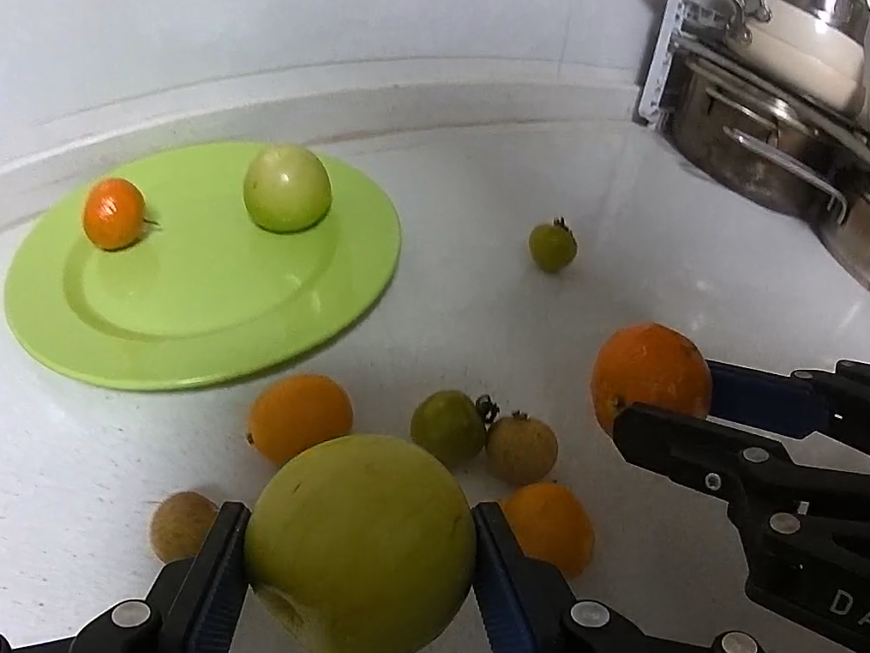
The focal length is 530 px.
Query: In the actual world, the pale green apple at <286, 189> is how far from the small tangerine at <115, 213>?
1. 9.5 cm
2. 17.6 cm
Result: 1.
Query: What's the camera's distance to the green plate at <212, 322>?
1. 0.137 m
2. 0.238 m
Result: 2.
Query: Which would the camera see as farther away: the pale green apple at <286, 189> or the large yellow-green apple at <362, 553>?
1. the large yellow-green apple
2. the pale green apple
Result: 2.
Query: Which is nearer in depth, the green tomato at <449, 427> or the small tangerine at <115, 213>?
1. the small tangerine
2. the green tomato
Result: 2.
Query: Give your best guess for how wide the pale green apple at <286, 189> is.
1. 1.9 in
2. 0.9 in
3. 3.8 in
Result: 1.
